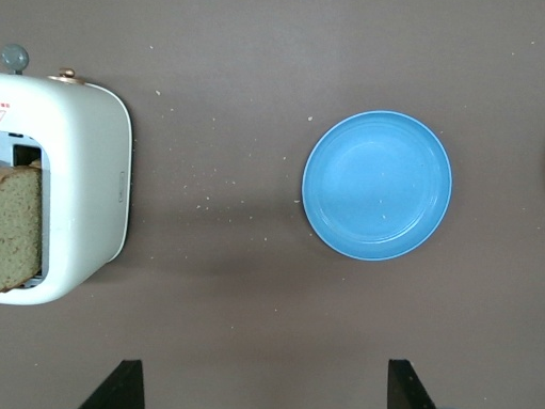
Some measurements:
Q: To bring the toaster to the blue plate at pixel column 377, row 183, is the motion to the right or to the left in the image?
A: right
Q: Which is it for the toaster to reach the blue plate at pixel column 377, row 183: farther from the camera, or closer to it?
A: farther
Q: Quick check: is the blue plate at pixel column 377, row 183 more than 90mm wide?
A: Yes.
Q: To reach the toaster, which vertical direction in the picture must the blue plate at pixel column 377, row 183 travel?
A: up
